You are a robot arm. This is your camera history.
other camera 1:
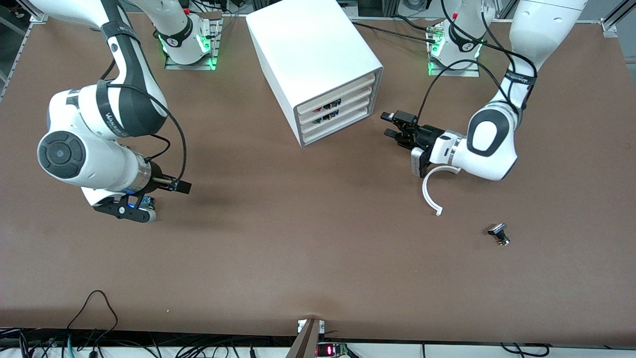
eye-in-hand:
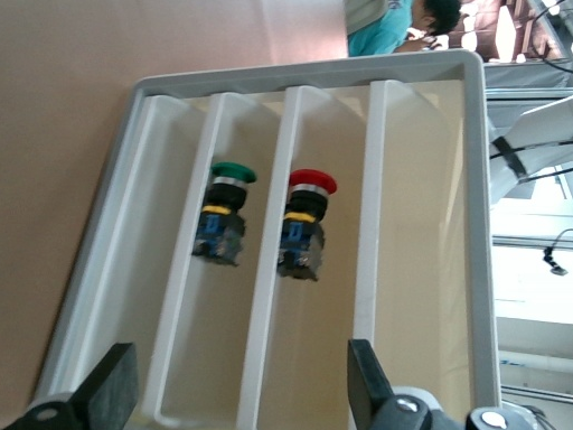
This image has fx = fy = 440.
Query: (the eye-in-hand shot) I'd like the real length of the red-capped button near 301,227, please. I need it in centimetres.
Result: In real life, the red-capped button near 301,227 is about 8.0cm long.
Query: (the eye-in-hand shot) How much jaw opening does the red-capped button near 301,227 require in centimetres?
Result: The breadth of the red-capped button near 301,227 is about 2.8cm.
